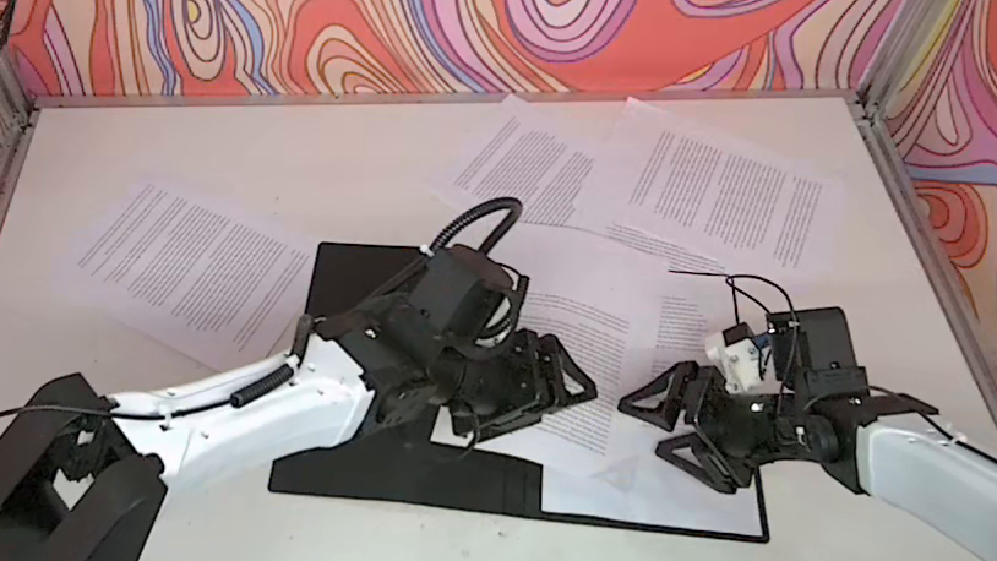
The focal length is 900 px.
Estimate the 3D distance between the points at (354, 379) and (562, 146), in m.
0.669
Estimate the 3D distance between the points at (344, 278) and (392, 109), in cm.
30.2
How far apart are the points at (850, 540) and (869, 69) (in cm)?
68.1
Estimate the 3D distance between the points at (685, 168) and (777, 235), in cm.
14.2
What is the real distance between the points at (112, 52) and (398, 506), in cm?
71.4
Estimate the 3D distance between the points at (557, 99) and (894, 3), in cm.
45.3
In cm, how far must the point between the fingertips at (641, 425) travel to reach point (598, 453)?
5.1
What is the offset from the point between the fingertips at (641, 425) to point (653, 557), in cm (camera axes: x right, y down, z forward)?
0.2, 11.6, -3.6
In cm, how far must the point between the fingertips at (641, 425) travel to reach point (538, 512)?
13.3
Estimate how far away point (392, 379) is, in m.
0.612
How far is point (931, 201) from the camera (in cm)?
117.4
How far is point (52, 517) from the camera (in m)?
0.477
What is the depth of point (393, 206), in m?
1.119
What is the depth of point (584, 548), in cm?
86.4
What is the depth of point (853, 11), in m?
1.193
